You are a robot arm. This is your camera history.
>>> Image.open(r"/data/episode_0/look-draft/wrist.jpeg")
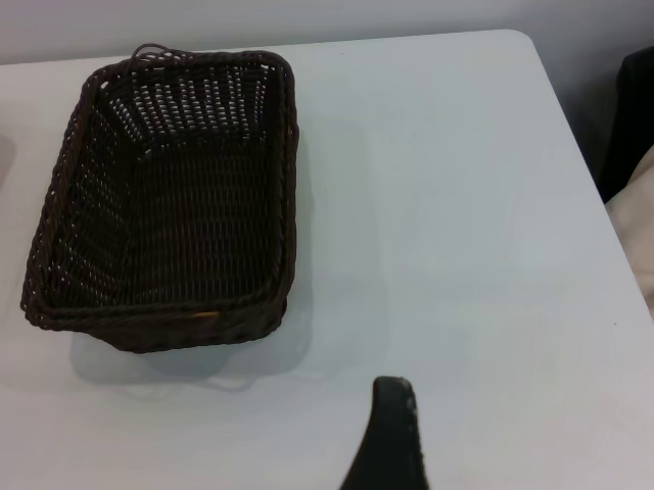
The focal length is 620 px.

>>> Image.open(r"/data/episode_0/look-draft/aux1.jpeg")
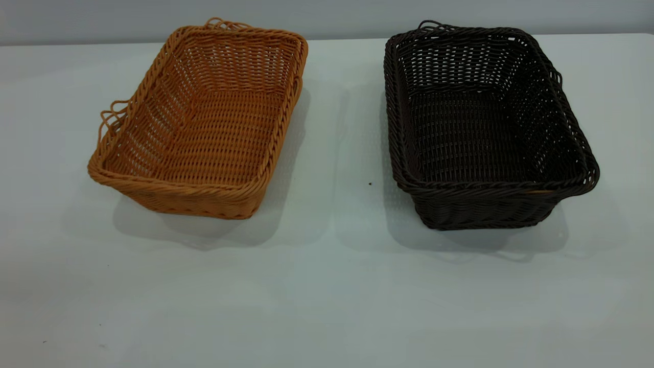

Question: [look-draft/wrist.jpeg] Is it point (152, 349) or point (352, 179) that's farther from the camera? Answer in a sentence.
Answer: The more distant is point (352, 179).

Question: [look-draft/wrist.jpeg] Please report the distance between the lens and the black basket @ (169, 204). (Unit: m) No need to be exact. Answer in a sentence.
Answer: Its depth is about 0.65 meters.

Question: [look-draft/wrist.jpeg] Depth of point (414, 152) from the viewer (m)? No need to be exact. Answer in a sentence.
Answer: Its depth is about 0.69 meters.

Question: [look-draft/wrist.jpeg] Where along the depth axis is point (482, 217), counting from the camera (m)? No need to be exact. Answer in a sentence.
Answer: The camera is 0.64 meters from point (482, 217).

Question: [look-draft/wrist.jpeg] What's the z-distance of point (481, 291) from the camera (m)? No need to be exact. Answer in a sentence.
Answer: I'd say 0.59 meters.

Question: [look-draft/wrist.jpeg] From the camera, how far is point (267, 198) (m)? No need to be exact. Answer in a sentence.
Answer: I'd say 0.65 meters.

